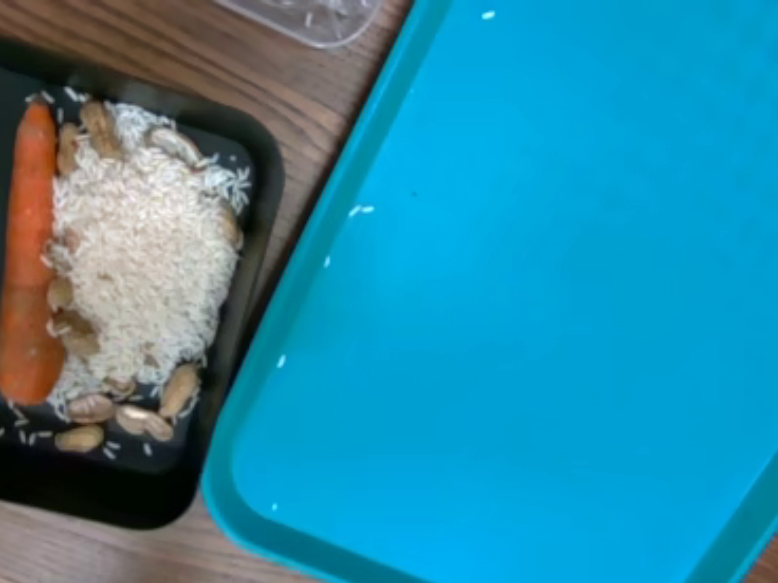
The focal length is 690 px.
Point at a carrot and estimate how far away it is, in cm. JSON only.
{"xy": [30, 351], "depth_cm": 29.3}
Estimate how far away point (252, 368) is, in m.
0.32
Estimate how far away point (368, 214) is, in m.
0.32
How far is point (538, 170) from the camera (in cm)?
31.7
